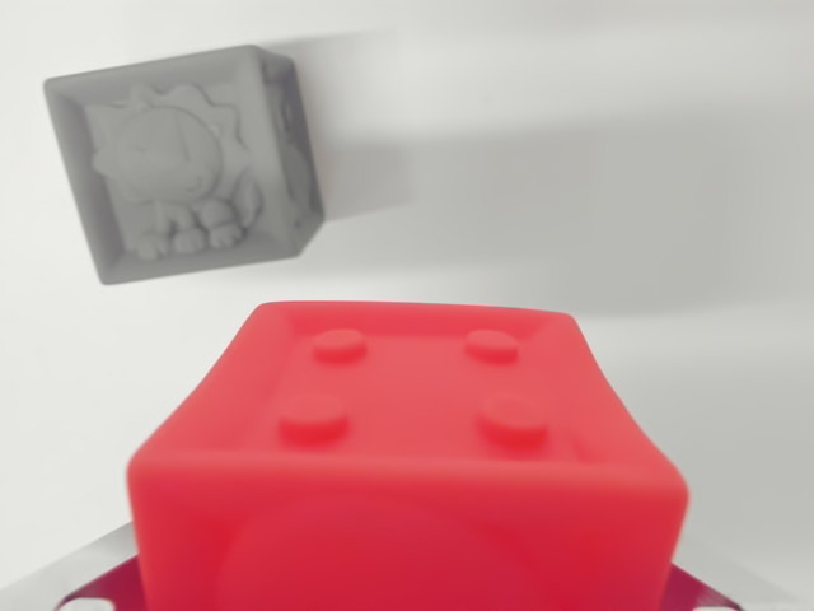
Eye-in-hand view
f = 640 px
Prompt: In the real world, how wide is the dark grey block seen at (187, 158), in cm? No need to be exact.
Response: Looks like 7 cm.

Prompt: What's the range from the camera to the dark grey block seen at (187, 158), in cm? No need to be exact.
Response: 17 cm or so.

